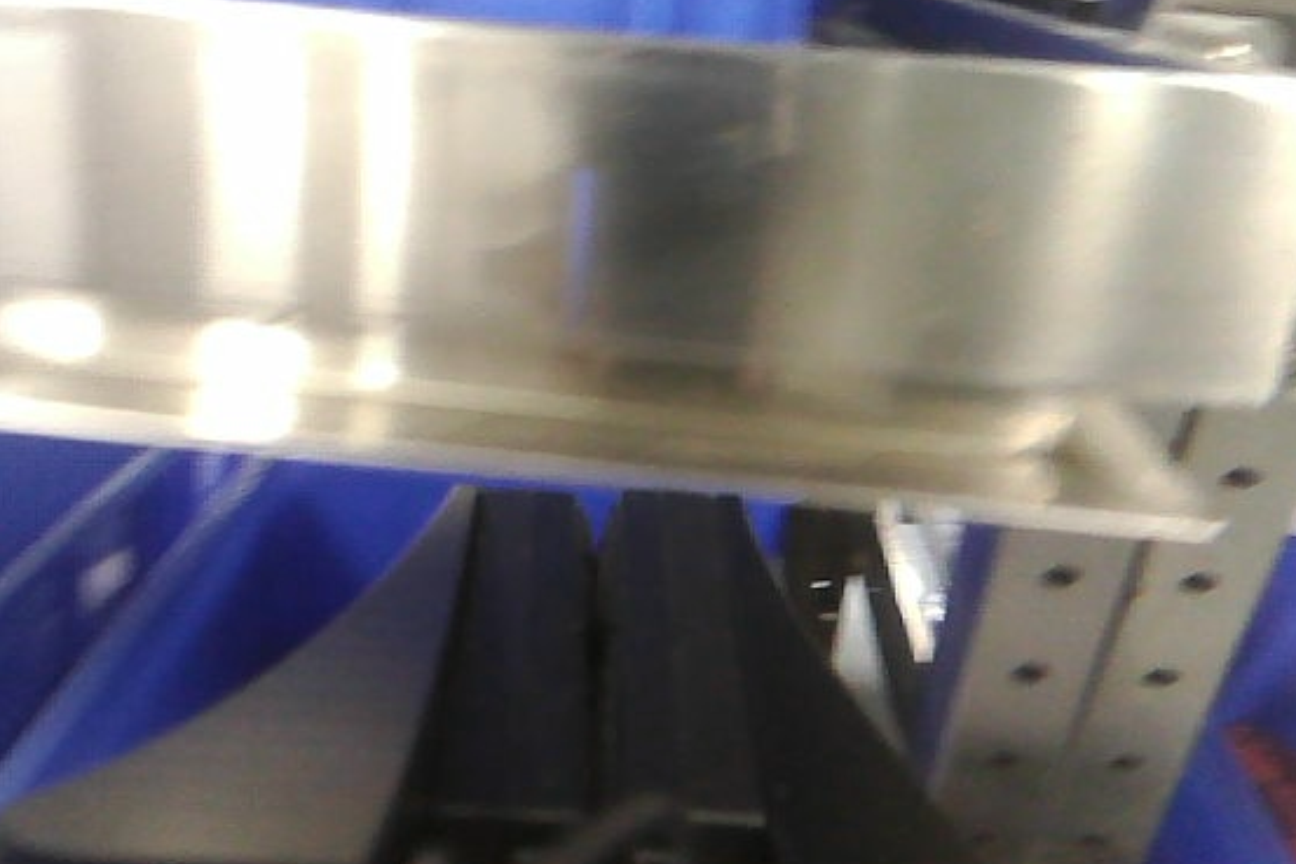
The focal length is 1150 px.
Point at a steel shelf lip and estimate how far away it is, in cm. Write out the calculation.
Pixel: (554, 211)
Edges: (559, 464), (599, 33)
Span in pixels = sqrt((599 - 559)**2 + (464 - 33)**2) = 433 px
Physical span ~ 9.6 cm
Distance from the camera = focal length * physical span / span in pixels = 1150 * 9.6 / 433 = 25.5 cm
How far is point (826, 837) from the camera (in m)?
0.069
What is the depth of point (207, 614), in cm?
76.2
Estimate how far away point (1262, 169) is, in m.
0.241
